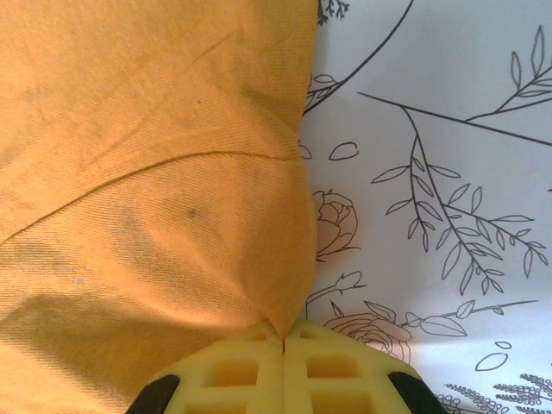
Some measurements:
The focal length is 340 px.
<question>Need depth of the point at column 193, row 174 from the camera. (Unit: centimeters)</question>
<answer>8.3 cm</answer>
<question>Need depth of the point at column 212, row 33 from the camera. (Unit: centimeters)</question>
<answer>7.4 cm</answer>
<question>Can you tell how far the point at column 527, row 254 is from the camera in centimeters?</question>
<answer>8.0 cm</answer>
